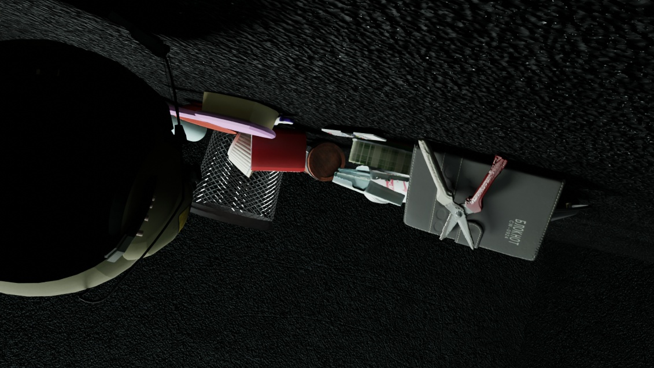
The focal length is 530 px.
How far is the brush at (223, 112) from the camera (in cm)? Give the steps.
Edge pixels: (180, 106), (274, 125)
True size across the view ≈ 15.7 cm
Size in pixels = √((274 - 180)² + (125 - 106)²) = 96 px
Depth = focal length · true size / size in pixels = 530 · 15.7 / 96 = 86.7 cm
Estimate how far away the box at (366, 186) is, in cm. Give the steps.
Edge pixels: (334, 175), (406, 193)
True size across the view ≈ 12.5 cm
Size in pixels = √((406 - 334)² + (193 - 175)²) = 74 px
Depth = focal length · true size / size in pixels = 530 · 12.5 / 74 = 89.5 cm
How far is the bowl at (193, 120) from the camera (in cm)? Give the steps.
Edge pixels: (170, 110), (236, 132)
True size across the view ≈ 13.6 cm
Size in pixels = √((236 - 170)² + (132 - 110)²) = 70 px
Depth = focal length · true size / size in pixels = 530 · 13.6 / 70 = 103.0 cm
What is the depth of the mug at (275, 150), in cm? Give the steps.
Edge pixels: (251, 150), (306, 150)
True size across the view ≈ 10.3 cm
Size in pixels = 306 - 251 = 55 px
Depth = focal length · true size / size in pixels = 530 · 10.3 / 55 = 99.3 cm
